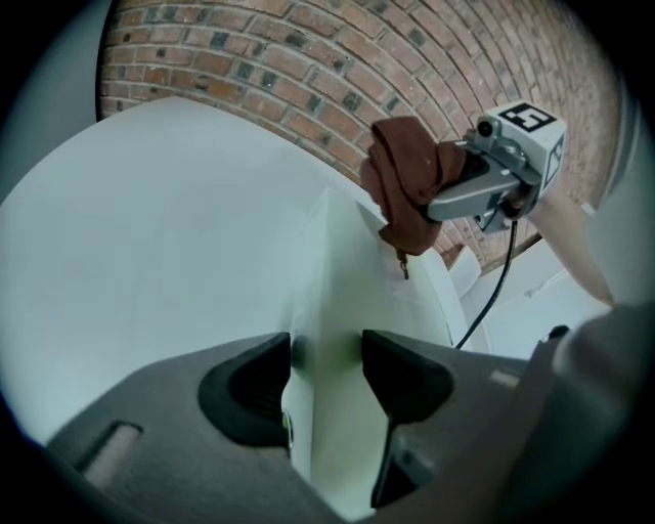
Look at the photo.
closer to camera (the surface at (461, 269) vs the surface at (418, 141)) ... The surface at (418, 141)
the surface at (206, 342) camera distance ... 3.6 inches
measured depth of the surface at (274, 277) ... 6.0 inches
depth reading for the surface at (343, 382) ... 3.0 inches
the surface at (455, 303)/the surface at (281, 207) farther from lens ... The surface at (455, 303)
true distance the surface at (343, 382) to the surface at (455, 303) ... 27.9 inches
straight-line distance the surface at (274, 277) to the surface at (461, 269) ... 37.0 inches
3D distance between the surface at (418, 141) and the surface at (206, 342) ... 8.7 inches
